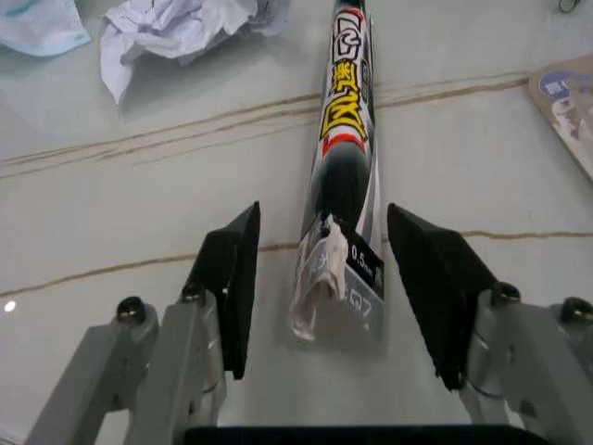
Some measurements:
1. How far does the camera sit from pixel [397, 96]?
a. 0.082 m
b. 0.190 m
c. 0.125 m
b.
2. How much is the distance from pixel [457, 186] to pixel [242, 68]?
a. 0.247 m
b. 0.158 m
b.
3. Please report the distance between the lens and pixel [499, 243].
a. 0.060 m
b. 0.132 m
b.
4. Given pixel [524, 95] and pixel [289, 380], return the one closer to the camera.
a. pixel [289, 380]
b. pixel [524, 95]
a.
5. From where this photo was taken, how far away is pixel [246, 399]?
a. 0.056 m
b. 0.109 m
b.
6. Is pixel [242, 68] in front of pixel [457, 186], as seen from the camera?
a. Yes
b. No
b.
